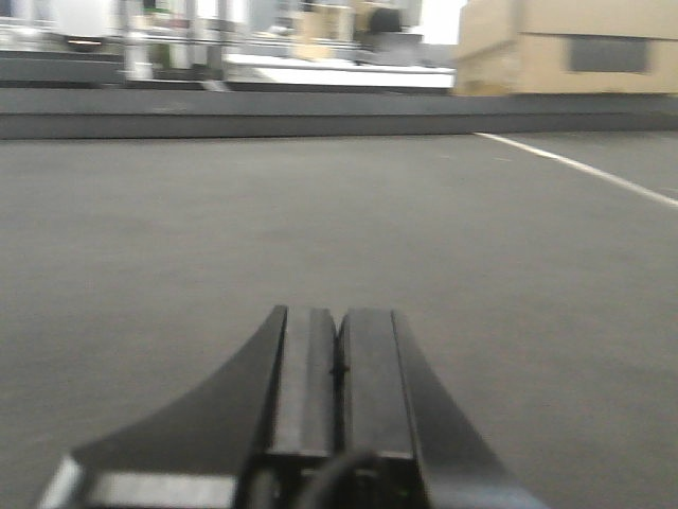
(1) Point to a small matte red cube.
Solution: Not visible.
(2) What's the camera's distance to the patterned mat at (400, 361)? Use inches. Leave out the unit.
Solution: No patterned mat in view.
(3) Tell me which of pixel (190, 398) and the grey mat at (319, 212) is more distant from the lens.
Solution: grey mat at (319, 212)
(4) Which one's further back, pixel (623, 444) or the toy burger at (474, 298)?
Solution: No toy burger visible.
